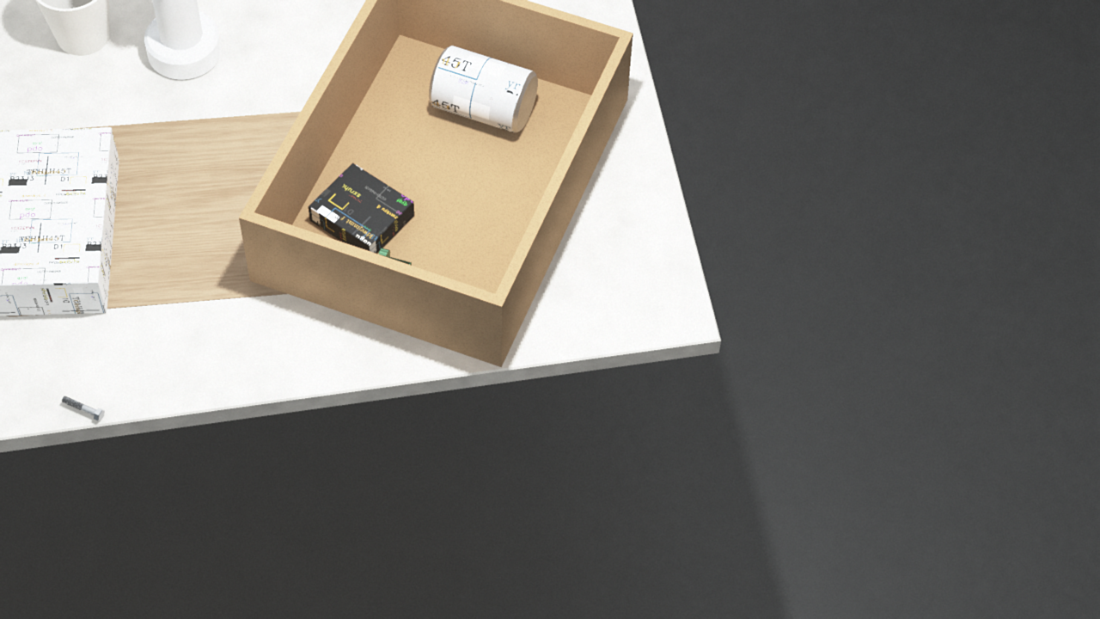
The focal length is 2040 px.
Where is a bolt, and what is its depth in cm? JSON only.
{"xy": [84, 407], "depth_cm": 215.3}
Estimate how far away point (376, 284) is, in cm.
216.1
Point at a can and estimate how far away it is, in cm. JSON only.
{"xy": [483, 88], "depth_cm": 232.4}
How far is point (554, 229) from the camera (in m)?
2.240
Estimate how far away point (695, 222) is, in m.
3.056
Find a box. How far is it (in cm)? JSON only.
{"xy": [361, 210], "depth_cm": 227.3}
